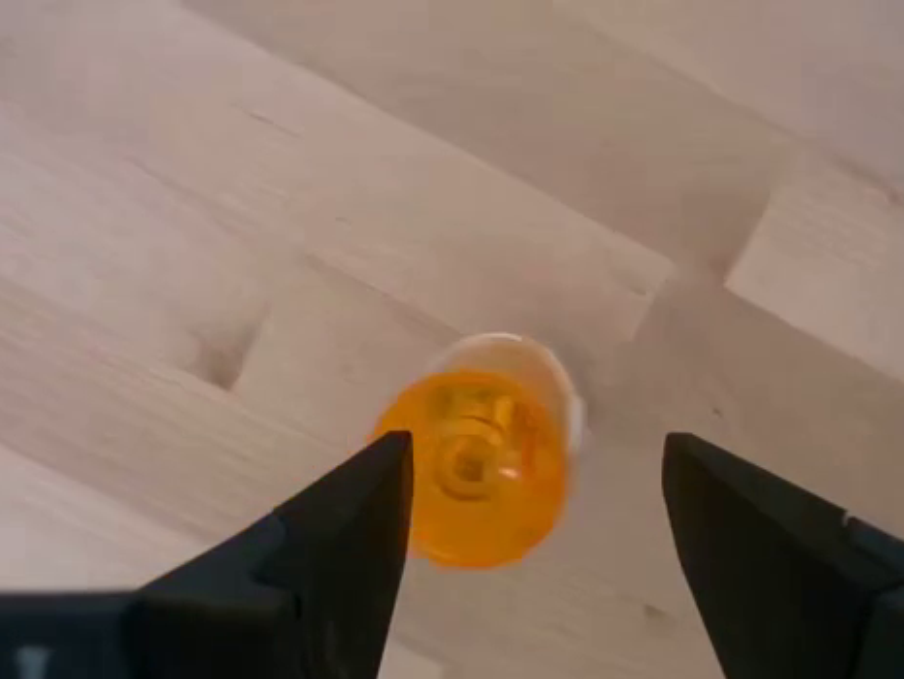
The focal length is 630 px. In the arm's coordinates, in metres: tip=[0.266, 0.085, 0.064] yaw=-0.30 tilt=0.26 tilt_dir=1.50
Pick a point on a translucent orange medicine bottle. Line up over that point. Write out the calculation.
Translucent orange medicine bottle: at (487, 414)
Going straight down, the gripper lands at: (547, 434)
Gap right in the image ~ -0.012 m
Gap up in the image ~ 0.004 m
Image right, in the arm's axes = (cos(yaw), sin(yaw)) = (cos(-0.30), sin(-0.30)) = (0.955, -0.296)
Image up, in the arm's axes = (-sin(yaw), cos(yaw)) = (0.296, 0.955)
Move = gap right * image right + gap up * image up = -0.012 * (0.955, -0.296) + 0.004 * (0.296, 0.955) = (-0.010, 0.007) m
Goal = tip + move = (0.266, 0.085) + (-0.010, 0.007) = (0.256, 0.092) m
Length of the move = sqrt((-0.010)**2 + 0.007**2) = 0.012 m
Lined up before moving (within 0.02 m)? 0.012 < 0.02, so yes
